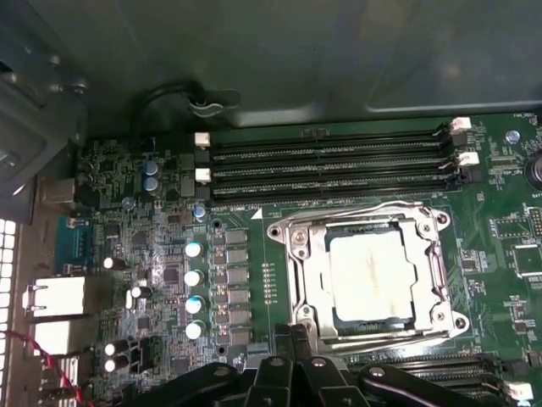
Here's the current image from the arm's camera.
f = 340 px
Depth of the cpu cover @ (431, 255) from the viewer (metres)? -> Its depth is about 0.178 m.
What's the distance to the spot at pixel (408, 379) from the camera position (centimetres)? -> Somewhere near 10.0 cm.
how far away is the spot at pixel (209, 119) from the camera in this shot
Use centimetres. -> Looks like 19.1 cm.
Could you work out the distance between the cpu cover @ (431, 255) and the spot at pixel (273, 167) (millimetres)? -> Approximately 99 mm.
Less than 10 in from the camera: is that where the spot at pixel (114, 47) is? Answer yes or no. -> yes
